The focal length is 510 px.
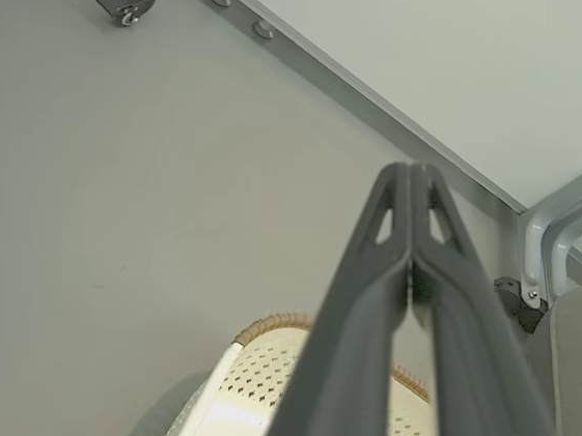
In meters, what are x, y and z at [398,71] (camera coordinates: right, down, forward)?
(0.174, -0.238, 0.792)

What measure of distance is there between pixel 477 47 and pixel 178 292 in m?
0.537

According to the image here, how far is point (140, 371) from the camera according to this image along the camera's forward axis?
0.547 meters

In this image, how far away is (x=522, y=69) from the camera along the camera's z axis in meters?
0.720

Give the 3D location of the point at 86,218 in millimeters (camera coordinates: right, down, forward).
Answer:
(-210, -3, 590)

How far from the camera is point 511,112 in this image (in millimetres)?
777

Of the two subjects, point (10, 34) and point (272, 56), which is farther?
point (272, 56)

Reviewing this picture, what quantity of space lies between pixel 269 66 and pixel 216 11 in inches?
4.99

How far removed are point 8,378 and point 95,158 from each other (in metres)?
0.243

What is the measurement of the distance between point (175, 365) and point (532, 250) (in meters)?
0.621

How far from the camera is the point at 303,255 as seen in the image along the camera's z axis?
70.3cm

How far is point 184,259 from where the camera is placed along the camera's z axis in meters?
0.621

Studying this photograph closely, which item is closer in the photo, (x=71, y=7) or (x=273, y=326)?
(x=273, y=326)

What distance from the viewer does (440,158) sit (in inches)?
35.74

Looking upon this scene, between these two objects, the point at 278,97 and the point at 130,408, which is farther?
the point at 278,97

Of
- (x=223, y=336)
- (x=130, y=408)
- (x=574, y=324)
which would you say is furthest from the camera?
(x=574, y=324)

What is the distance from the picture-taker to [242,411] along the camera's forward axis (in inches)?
21.42

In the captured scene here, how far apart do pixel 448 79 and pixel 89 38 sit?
51.8 centimetres

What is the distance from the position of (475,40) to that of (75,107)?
0.548 meters

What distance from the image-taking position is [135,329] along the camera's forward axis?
22.16 inches

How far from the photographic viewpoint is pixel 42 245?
0.558m

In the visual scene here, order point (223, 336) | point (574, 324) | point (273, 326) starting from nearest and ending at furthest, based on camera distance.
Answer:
point (273, 326) < point (223, 336) < point (574, 324)

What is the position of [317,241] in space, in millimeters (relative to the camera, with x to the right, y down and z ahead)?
(41, 32, 725)
